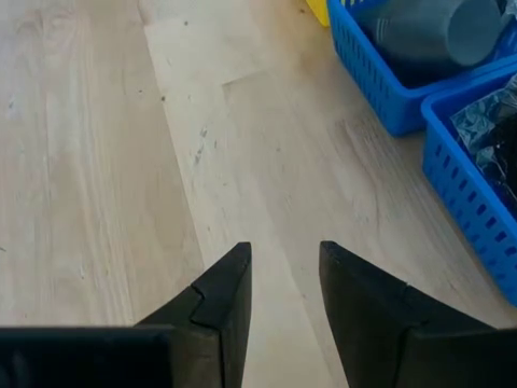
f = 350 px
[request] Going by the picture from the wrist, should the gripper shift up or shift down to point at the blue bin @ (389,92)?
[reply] To be aimed dead at the blue bin @ (389,92), I should move in my camera view up.
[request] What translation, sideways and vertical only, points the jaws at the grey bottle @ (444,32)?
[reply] The gripper is lined up with the grey bottle @ (444,32) once it moves 75 mm right and 70 mm up.
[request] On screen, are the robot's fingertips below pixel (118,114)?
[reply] Yes.
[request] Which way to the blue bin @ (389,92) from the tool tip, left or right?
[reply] Measured against the claw, the blue bin @ (389,92) lies right.
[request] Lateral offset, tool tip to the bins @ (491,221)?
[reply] For the fingers to line up with the bins @ (491,221), the hand should shift 98 mm right.
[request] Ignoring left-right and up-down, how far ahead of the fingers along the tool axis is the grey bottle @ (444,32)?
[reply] The remaining forward travel before the fingers are even with the grey bottle @ (444,32) is 72 mm.
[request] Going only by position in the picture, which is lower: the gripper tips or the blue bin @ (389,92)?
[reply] In the picture, the gripper tips appear lower than the blue bin @ (389,92).
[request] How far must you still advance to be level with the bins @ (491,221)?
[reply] The axial distance from the jaws to the bins @ (491,221) is 46 mm.
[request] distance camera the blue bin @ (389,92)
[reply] The blue bin @ (389,92) sits 188 mm from the camera.
